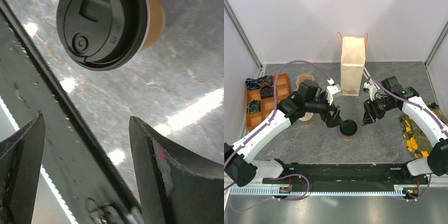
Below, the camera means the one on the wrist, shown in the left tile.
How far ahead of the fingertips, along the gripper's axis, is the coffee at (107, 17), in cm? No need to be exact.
9 cm
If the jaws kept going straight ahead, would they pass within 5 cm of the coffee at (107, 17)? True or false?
true
